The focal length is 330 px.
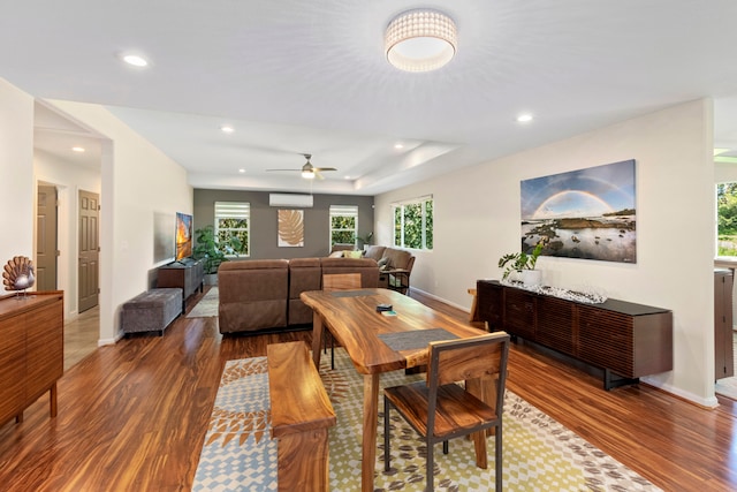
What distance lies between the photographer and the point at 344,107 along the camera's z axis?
286 centimetres

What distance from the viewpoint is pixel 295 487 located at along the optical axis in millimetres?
1534

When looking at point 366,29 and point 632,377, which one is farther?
point 632,377

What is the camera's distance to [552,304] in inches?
130

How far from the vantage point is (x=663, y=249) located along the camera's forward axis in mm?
2836

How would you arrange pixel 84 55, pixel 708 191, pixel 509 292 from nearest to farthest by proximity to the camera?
pixel 84 55 < pixel 708 191 < pixel 509 292

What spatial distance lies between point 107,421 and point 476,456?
2463 millimetres

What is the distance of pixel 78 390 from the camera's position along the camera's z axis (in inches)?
108

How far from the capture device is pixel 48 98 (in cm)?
266

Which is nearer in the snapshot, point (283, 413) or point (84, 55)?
point (283, 413)

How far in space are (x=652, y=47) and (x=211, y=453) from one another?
345cm

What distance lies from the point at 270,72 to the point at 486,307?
3.49m

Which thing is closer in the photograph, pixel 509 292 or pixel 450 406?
pixel 450 406

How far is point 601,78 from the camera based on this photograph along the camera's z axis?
7.43ft

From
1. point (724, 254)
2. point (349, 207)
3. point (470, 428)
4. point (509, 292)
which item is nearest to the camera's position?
point (470, 428)

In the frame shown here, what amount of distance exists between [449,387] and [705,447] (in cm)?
168

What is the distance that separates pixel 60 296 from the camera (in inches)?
92.4

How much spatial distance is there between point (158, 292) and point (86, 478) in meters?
3.37

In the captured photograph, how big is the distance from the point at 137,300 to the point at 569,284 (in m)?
5.17

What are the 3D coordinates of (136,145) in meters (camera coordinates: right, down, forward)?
(-3.10, -1.34, 4.45)

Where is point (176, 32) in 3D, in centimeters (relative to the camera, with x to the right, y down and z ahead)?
(-102, -113, 176)

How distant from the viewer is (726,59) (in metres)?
2.00

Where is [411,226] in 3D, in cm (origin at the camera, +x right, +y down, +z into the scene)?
(100, -45, 767)
